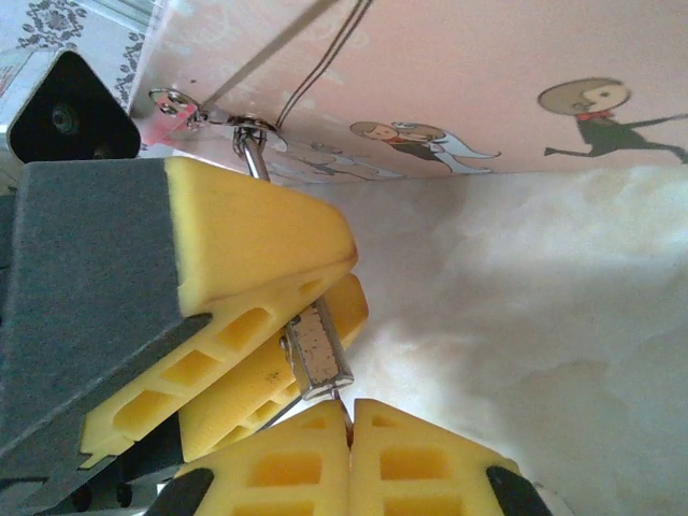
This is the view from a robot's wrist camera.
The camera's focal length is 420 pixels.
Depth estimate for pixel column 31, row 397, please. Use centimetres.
6.1 cm.
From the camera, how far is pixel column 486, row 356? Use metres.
0.104 m.
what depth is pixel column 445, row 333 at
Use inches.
4.6 in.
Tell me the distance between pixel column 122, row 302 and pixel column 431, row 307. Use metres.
0.083 m.
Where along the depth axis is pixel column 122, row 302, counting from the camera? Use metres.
0.068 m.
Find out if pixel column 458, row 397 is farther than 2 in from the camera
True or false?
True.
